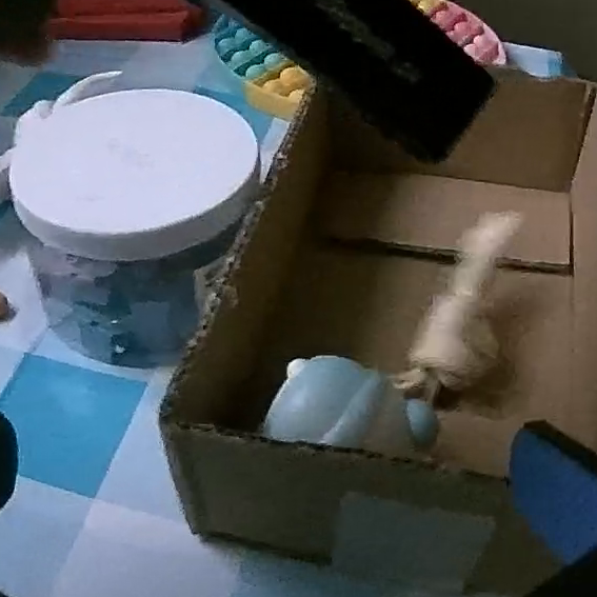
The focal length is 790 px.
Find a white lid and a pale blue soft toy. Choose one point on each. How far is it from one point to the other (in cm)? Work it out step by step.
White lid: at (121, 174), depth ≈ 28.2 cm
Pale blue soft toy: at (337, 402), depth ≈ 22.5 cm
Offset in the image plane ≈ 10.3 cm
Depth offset = 28.2 - 22.5 = 5.7 cm
Total distance = √(offset in the image plane² + depth offset²) = √(10.3² + 5.7²) = 11.8 cm
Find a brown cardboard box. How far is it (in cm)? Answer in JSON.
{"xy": [343, 250], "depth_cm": 34.9}
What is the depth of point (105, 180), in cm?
28.0
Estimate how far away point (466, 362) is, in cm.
27.8
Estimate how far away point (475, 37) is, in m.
0.507
